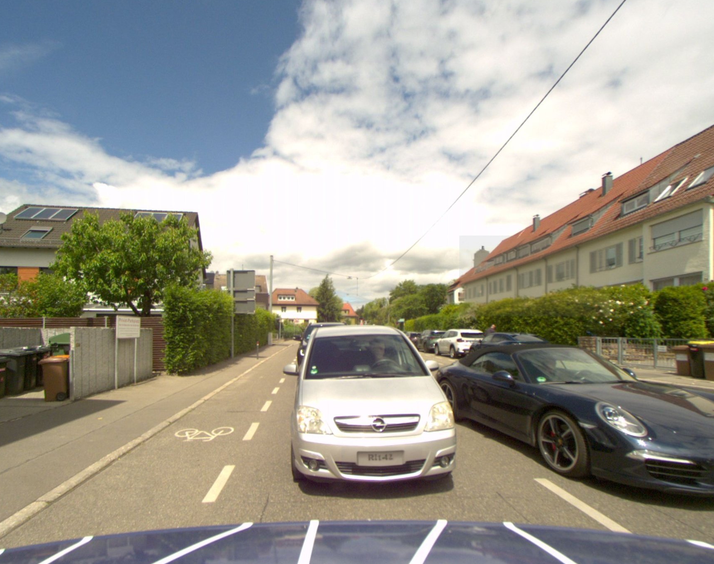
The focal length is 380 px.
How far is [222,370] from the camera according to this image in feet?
47.1

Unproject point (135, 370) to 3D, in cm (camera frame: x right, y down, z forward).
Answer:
(-632, 248, 984)

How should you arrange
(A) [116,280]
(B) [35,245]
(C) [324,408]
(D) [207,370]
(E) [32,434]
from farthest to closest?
(B) [35,245] > (D) [207,370] > (A) [116,280] > (E) [32,434] > (C) [324,408]

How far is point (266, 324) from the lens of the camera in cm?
3188

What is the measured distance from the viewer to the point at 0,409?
6799 mm

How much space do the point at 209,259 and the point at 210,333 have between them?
310cm

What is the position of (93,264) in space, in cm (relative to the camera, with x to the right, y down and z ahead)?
(-855, -61, 1145)

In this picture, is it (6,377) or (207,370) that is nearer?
(6,377)

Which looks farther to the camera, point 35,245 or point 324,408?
point 35,245

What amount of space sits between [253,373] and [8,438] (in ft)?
30.7

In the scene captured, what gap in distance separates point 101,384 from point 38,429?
2838 millimetres

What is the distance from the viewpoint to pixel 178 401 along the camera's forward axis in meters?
8.27

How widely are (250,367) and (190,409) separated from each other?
331 inches

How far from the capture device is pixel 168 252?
12.1 meters

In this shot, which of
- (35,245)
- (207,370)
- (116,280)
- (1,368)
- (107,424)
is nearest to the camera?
(107,424)

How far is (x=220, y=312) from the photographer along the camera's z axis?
15487mm

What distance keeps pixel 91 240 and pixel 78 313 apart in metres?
8.01

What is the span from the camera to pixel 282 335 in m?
47.7

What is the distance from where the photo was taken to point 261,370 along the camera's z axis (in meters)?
15.0

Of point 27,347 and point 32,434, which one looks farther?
point 27,347

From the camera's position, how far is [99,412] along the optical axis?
22.8 feet

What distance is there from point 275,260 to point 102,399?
103 ft

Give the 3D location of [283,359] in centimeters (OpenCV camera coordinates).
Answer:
(-419, 430, 2045)
